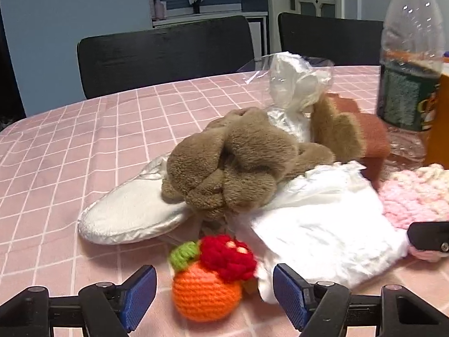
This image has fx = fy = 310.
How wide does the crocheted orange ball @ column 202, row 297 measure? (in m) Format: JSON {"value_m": 0.037}
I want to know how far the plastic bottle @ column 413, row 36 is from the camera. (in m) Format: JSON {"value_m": 0.195}
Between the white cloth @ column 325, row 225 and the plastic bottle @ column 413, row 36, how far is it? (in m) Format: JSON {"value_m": 0.181}
